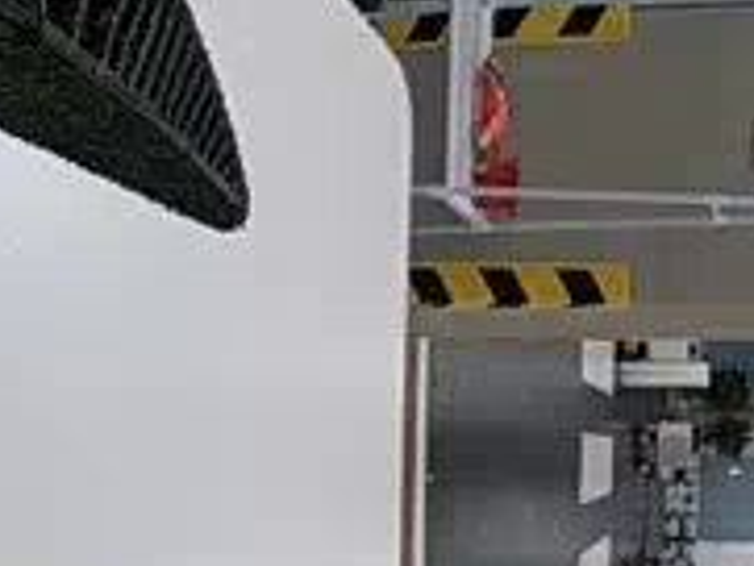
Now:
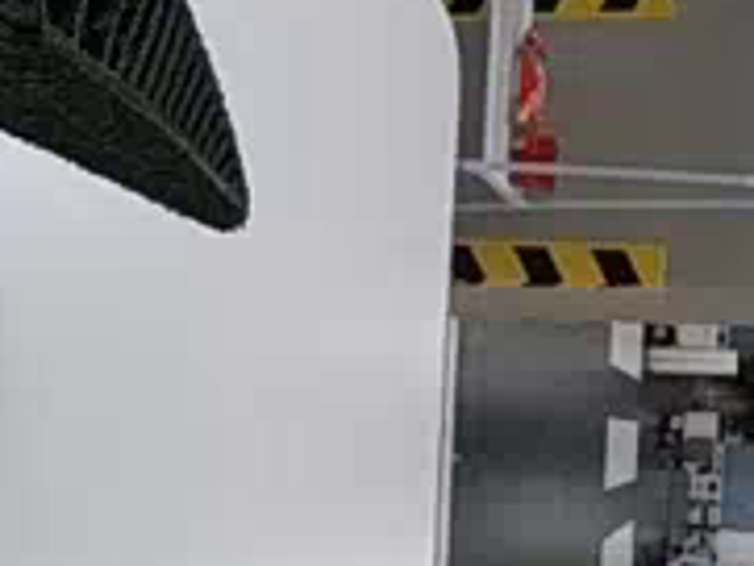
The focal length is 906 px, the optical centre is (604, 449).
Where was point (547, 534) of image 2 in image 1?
[523, 550]
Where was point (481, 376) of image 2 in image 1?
[450, 395]
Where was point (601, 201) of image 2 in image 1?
[566, 222]
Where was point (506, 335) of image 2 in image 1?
[473, 354]
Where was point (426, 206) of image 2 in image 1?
[381, 246]
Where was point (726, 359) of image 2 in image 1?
[698, 372]
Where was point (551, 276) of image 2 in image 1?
[517, 297]
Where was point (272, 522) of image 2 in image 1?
[236, 556]
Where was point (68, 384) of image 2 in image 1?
[38, 438]
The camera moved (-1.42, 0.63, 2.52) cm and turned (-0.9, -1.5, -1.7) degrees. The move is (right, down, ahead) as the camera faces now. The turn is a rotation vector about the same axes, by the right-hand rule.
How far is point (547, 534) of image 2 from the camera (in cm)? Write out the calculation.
Same point in image 1: (523, 550)
Lens distortion: small
Corrected for the turn = (523, 550) rotated by (0.9, 1.5, 1.7) degrees = (544, 533)
Shift in x = 544 - 547 = -3 px, too small to triangulate
Depth by eye ≈ 497.3 cm
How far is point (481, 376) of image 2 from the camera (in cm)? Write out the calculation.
Same point in image 1: (450, 395)
Lens distortion: small
Corrected for the turn = (450, 395) rotated by (0.9, 1.5, 1.7) degrees = (476, 377)
Shift in x = 476 - 481 = -5 px, too small to triangulate
Depth by eye ≈ 359.0 cm
